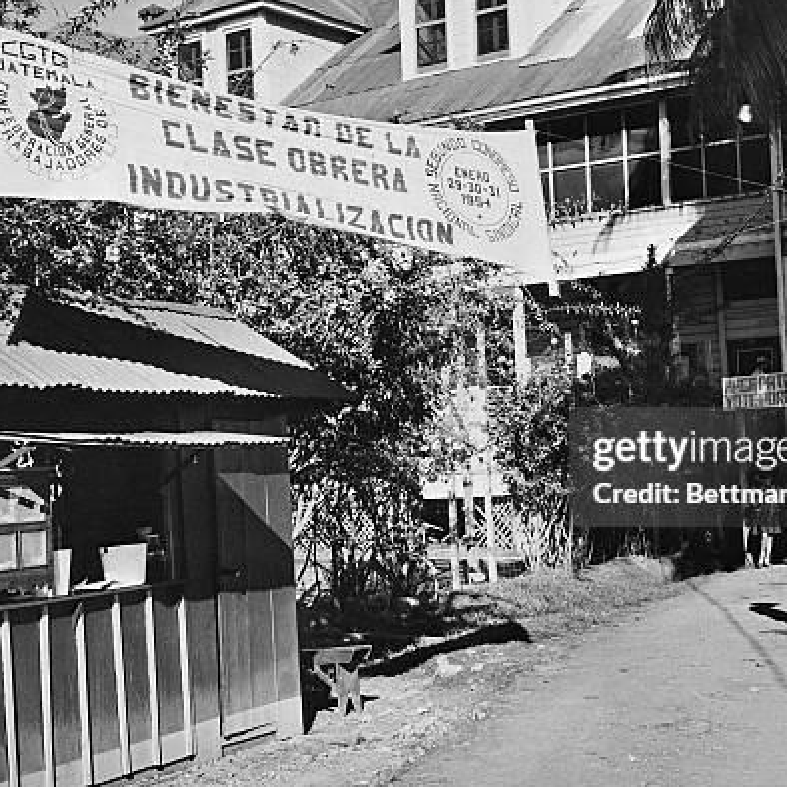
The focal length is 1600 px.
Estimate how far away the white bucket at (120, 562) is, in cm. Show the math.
Edges: (101, 564), (147, 564)
True size ≈ 28.6 cm
Size in pixels = 147 - 101 = 46 px
Depth = focal length * true size / size in pixels = 1600 * 28.6 / 46 = 994.8 cm
